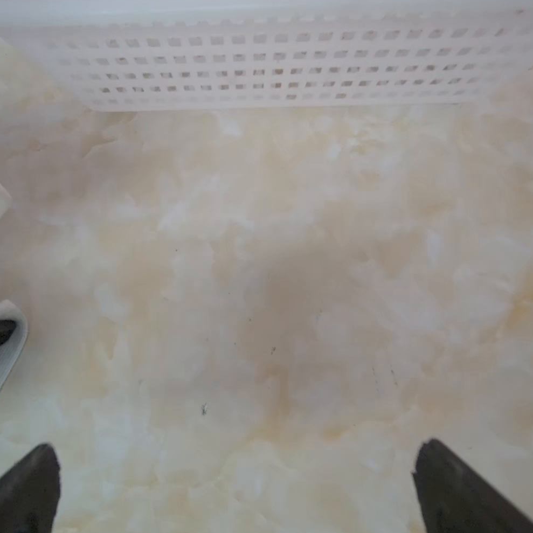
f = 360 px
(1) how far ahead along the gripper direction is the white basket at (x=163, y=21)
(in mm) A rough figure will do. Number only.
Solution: 112
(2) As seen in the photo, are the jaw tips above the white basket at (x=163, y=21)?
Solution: no
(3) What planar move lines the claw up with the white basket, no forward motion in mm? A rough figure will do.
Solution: left 27 and up 101
